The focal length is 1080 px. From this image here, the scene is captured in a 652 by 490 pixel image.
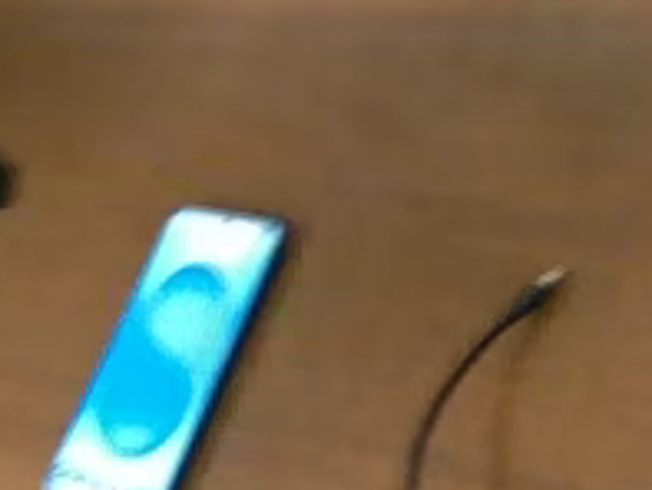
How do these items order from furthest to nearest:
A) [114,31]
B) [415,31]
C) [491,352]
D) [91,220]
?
[114,31], [91,220], [415,31], [491,352]

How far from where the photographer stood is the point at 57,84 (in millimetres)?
674

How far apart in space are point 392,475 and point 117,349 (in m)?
0.17

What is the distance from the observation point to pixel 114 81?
65.0cm

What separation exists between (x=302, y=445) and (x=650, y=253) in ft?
0.56

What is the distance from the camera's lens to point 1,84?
27.60 inches

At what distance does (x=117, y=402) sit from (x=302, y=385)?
0.10m

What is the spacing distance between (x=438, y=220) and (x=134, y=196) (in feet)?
0.61

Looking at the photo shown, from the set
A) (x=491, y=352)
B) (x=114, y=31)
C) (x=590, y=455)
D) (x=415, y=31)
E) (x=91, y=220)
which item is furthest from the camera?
(x=114, y=31)

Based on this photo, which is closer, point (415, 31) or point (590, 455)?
point (590, 455)

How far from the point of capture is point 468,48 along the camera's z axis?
535 mm

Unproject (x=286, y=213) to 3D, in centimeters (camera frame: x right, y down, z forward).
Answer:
(-1.9, -1.5, 53.9)

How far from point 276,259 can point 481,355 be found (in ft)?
0.41

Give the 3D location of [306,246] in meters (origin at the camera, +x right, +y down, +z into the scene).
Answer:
(-0.008, 0.002, 0.523)

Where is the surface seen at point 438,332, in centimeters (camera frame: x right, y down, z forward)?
(5.0, 3.9, 46.5)

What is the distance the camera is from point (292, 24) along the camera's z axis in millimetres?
602

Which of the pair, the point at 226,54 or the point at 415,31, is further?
the point at 226,54

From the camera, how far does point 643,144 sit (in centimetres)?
46.3

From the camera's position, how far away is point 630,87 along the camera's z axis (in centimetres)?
48.0

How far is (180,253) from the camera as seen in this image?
548mm

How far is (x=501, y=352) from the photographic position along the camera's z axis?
17.58 inches

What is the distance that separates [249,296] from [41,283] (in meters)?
0.14

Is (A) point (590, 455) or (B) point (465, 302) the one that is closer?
(A) point (590, 455)
